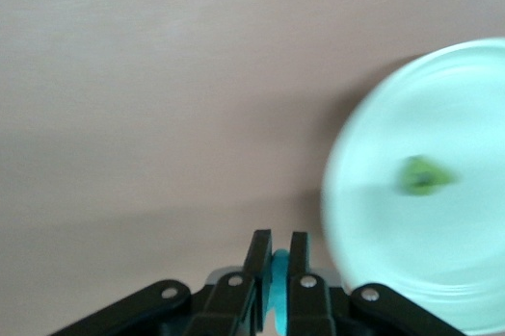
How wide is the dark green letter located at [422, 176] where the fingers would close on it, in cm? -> Somewhere near 2.8 centimeters.
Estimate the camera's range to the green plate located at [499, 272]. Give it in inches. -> Roughly 10.6 inches from the viewpoint.
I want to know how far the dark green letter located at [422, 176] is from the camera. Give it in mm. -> Roughly 249 millimeters from the viewpoint.
